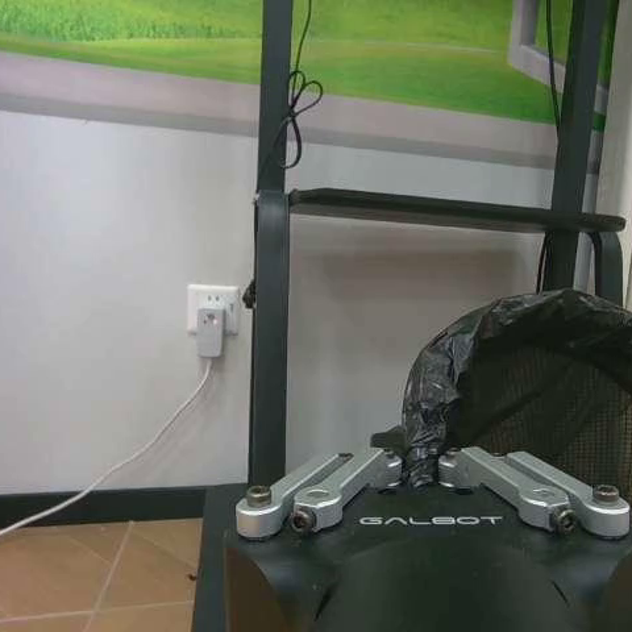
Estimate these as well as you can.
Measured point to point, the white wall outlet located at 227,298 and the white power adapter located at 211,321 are 52 millimetres apart.
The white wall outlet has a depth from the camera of 913 millimetres.
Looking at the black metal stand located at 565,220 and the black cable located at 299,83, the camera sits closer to the black metal stand.
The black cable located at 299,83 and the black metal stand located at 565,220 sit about 509 millimetres from each other.
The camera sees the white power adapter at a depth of 890 millimetres.
